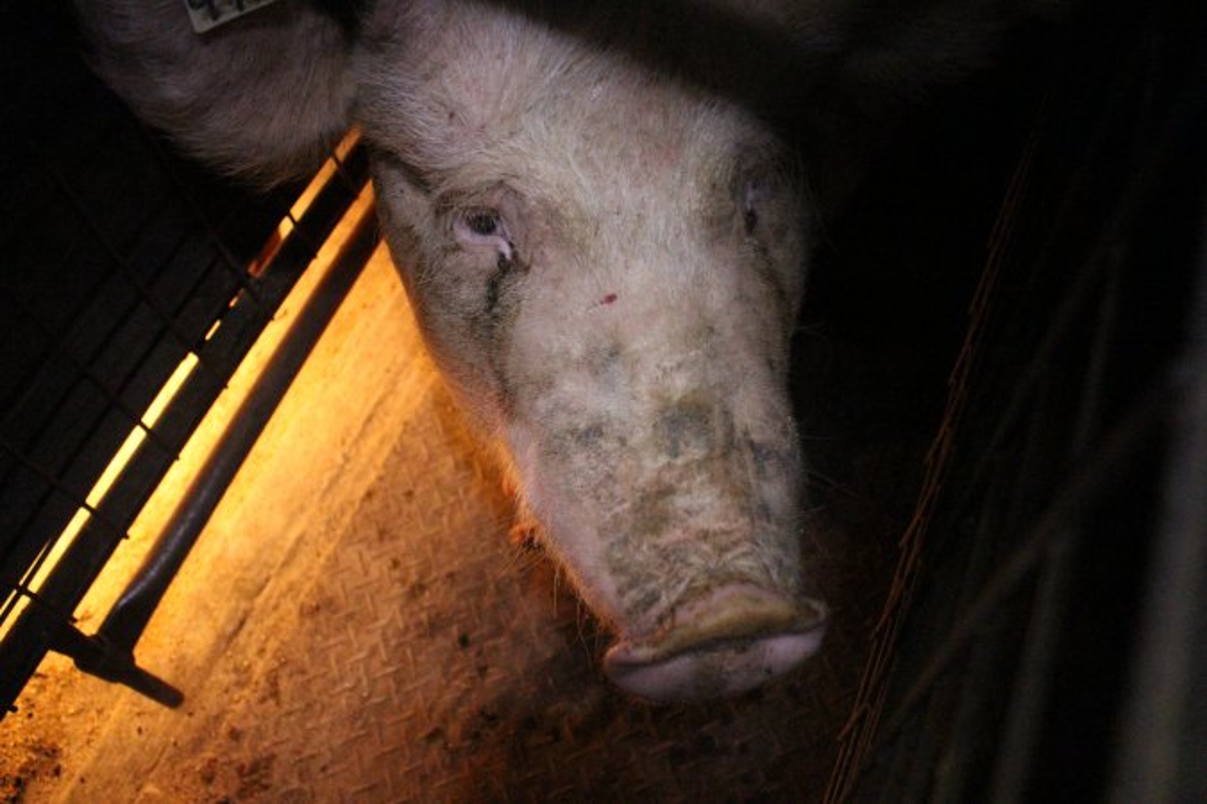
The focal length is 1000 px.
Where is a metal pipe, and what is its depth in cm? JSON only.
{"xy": [235, 443], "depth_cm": 78.3}
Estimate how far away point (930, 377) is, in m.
0.811
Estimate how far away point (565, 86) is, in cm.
47.9
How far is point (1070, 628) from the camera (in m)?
0.265
